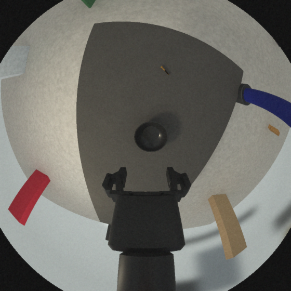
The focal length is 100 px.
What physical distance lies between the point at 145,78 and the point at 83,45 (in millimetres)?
1186

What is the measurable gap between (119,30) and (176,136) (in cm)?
41.7

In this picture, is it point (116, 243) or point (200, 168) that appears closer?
point (116, 243)

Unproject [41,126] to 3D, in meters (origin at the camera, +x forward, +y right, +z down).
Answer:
(1.085, -1.738, -0.316)

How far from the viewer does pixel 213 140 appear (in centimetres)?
35.8

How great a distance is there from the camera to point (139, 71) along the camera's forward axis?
0.820 feet

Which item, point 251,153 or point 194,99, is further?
point 251,153

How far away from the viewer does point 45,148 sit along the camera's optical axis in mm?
1303

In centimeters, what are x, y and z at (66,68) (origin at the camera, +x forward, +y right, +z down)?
(72.6, -93.5, -90.4)

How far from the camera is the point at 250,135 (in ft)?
3.61

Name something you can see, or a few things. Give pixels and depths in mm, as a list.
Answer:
- bowl [151,136]: 353 mm
- bolt [164,69]: 240 mm

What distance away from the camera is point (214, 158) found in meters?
1.33

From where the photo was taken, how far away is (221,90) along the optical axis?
258mm

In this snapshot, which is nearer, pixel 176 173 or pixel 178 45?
pixel 176 173

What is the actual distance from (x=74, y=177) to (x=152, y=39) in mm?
2221

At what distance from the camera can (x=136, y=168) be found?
1.415ft

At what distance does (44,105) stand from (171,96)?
69.24 inches

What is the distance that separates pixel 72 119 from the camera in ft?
3.48
